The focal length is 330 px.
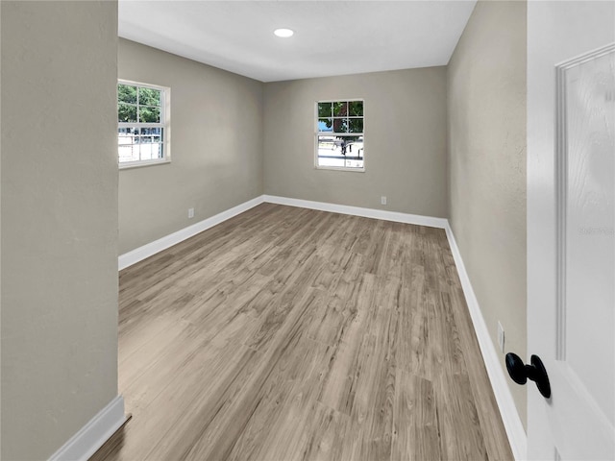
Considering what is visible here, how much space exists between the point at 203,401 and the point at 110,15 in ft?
6.07

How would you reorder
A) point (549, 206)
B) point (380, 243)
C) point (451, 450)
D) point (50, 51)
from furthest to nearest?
point (380, 243) > point (451, 450) > point (50, 51) > point (549, 206)

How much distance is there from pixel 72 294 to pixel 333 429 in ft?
4.25

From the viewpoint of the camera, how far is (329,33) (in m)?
3.30

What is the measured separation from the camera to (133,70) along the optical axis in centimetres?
354

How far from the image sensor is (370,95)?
17.6 feet

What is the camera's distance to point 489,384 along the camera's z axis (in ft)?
6.03

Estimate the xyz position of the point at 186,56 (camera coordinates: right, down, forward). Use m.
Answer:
(-1.54, -2.23, 4.20)

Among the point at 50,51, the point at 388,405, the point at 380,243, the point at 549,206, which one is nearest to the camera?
the point at 549,206

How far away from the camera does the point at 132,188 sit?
3.70 m

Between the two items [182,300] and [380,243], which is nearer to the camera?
[182,300]

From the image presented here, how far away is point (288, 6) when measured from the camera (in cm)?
266

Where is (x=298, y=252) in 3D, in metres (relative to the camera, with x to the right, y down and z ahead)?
(-0.11, 0.27, 4.08)

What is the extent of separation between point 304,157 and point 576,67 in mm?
5800

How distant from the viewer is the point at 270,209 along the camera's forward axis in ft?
20.3

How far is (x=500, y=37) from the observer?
1862 mm

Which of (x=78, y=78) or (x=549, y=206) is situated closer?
(x=549, y=206)

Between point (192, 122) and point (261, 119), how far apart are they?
2.08m

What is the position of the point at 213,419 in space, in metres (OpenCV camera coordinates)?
(-0.46, 0.93, 1.62)

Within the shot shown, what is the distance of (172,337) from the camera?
2.30 meters

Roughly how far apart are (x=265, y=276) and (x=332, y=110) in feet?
12.2

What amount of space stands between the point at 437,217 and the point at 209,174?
12.0 ft

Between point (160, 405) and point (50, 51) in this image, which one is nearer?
point (50, 51)
